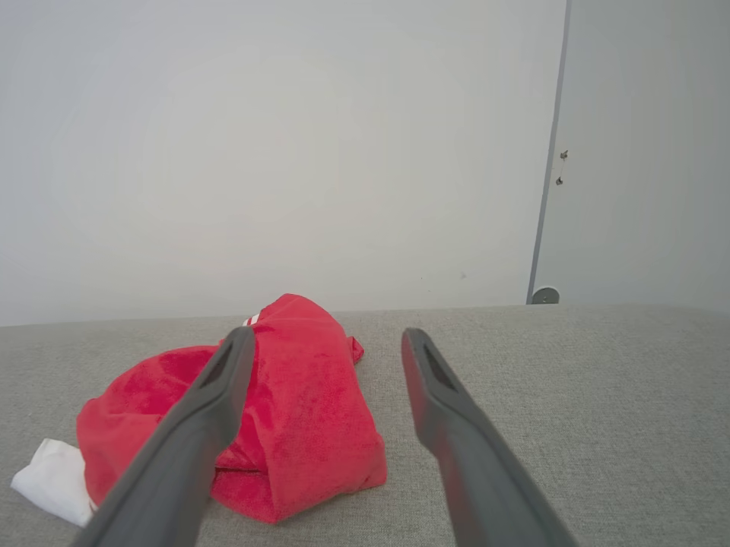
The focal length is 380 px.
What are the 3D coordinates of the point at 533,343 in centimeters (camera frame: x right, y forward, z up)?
(15.2, 35.2, -6.3)

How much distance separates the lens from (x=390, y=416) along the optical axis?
0.264m

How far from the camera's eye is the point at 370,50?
0.517 meters

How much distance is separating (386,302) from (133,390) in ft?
1.512

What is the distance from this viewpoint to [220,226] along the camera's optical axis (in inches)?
23.46

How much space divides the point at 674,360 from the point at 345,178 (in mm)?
434

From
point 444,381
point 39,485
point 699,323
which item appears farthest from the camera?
point 699,323

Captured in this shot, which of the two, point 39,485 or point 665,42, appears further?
point 665,42

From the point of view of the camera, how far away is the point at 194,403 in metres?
0.075

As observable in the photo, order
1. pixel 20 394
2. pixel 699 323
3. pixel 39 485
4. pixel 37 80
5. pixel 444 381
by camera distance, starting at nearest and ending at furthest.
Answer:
pixel 444 381 → pixel 39 485 → pixel 20 394 → pixel 699 323 → pixel 37 80

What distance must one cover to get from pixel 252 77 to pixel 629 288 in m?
0.680

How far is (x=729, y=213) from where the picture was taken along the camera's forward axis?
0.616 meters

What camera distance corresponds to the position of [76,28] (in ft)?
1.637

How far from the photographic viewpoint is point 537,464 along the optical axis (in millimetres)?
226

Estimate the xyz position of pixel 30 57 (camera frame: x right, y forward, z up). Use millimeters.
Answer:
(-491, 508, 322)

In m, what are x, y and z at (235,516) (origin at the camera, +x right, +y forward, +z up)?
(-0.073, 0.194, -0.138)

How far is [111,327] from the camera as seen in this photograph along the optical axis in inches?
17.73

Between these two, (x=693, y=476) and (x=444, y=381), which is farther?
(x=693, y=476)

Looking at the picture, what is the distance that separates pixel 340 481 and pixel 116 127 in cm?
60.8

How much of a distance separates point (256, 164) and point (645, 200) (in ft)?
1.936

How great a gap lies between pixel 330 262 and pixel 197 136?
27.6 centimetres

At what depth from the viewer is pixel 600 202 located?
2.011 feet

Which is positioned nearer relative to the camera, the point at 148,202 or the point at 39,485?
the point at 39,485
